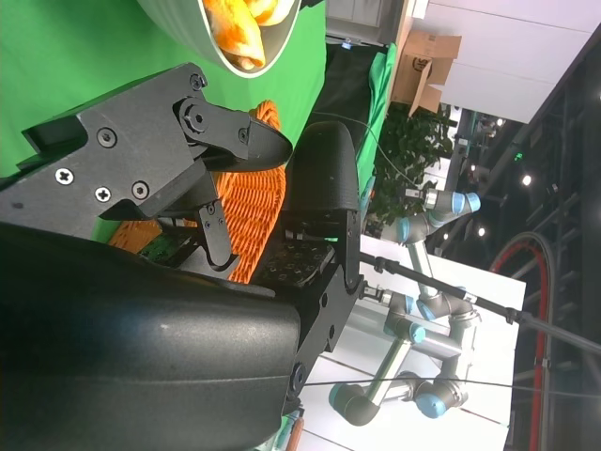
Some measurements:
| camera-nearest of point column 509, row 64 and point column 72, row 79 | point column 72, row 79 |
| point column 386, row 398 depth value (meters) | 1.6 |
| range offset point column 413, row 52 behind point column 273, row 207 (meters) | 1.7 |
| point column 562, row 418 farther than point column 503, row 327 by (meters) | 1.3 |
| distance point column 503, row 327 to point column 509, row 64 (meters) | 1.7 |
